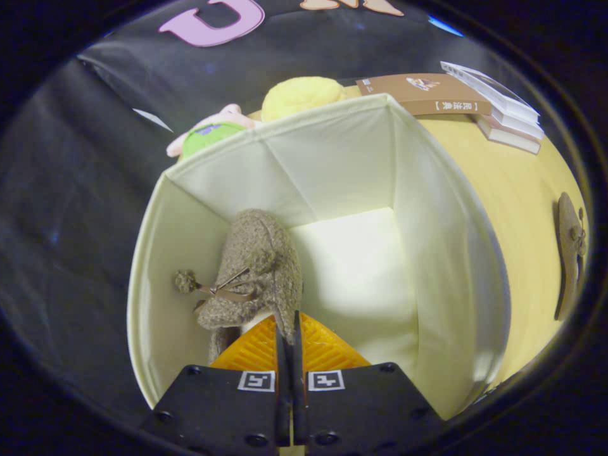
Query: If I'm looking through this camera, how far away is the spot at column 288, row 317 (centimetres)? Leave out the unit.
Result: 11.8
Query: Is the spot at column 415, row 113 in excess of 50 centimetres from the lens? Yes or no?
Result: No
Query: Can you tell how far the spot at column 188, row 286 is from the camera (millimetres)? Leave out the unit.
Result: 141
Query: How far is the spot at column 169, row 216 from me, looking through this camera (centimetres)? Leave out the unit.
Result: 15.4
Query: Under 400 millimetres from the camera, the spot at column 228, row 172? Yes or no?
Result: Yes
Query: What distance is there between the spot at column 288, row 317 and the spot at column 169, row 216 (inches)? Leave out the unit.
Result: 5.4
